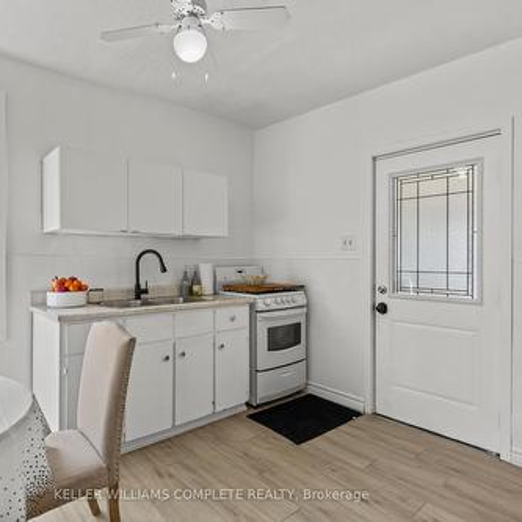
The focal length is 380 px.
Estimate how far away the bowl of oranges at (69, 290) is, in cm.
258.0
